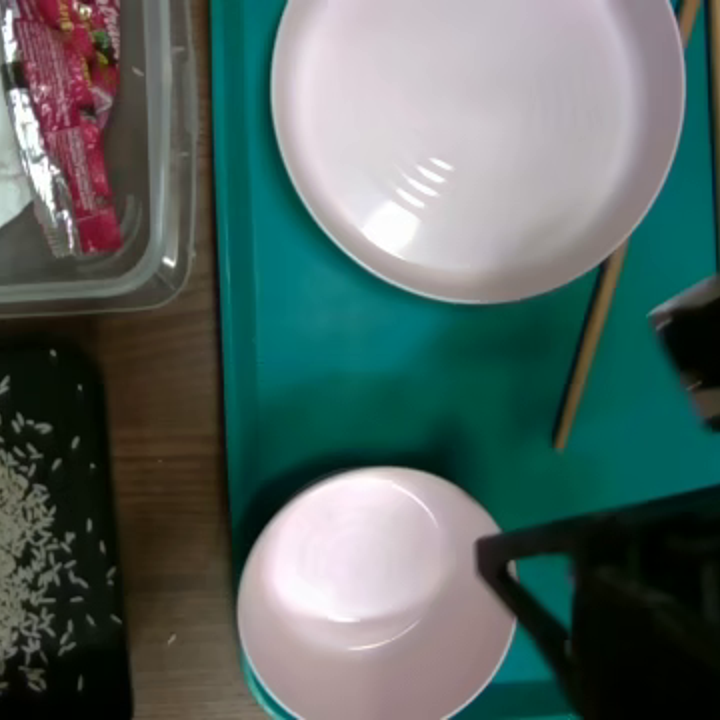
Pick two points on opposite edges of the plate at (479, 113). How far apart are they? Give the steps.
Physical size ≈ 17.9 cm
Edges: (283, 152), (675, 152)
Apparent size = 675 - 283 = 392 px
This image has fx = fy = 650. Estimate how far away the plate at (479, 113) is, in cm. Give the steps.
Distance from the camera = focal length × physical size / apparent size = 650 × 17.9 / 392 = 29.7 cm
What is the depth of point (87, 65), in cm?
26.4
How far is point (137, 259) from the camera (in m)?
0.290
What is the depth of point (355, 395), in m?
0.312
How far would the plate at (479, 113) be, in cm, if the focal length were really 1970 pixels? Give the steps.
Distance from the camera = focal length × physical size / apparent size = 1970 × 17.9 / 392 = 90.0 cm
